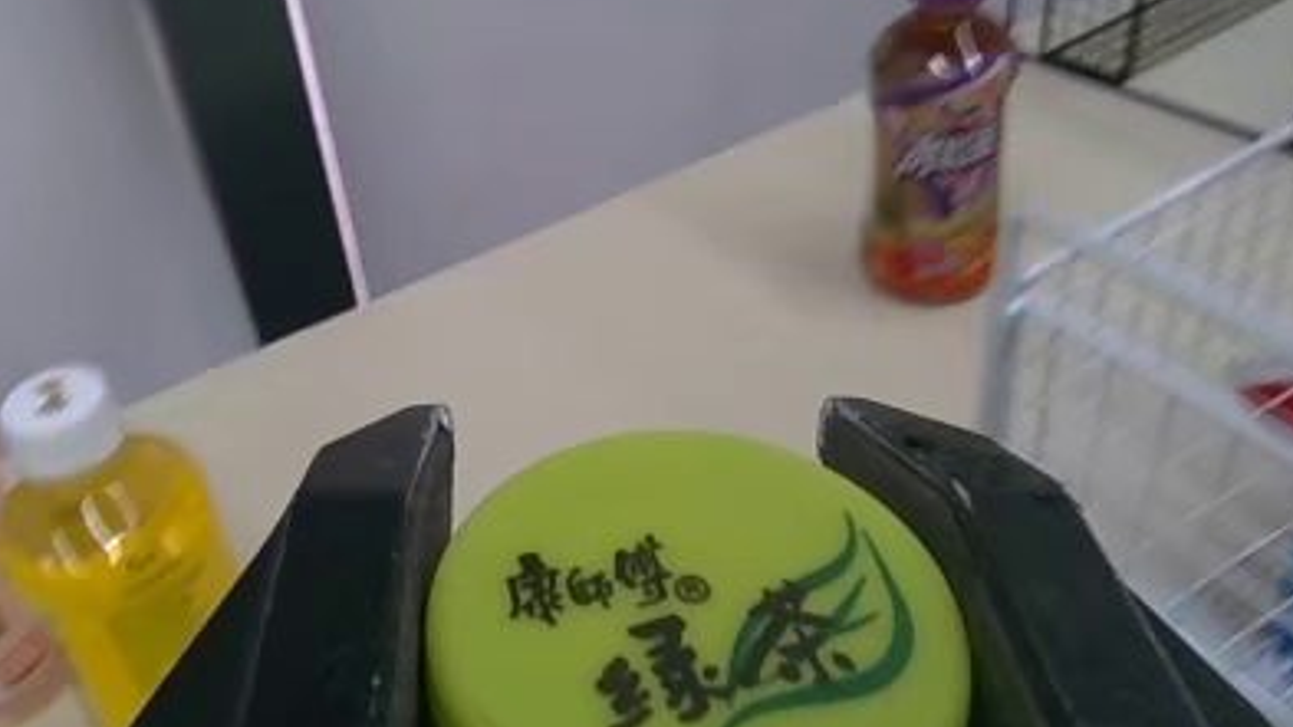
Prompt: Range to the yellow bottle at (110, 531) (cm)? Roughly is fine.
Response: approx. 35 cm

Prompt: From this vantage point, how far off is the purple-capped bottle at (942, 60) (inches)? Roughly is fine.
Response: approx. 20 in

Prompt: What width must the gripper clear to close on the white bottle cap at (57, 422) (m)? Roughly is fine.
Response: approx. 0.03 m

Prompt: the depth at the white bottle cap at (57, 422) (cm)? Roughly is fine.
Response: approx. 34 cm

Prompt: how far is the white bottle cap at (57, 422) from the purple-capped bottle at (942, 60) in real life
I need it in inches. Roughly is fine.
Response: approx. 14 in

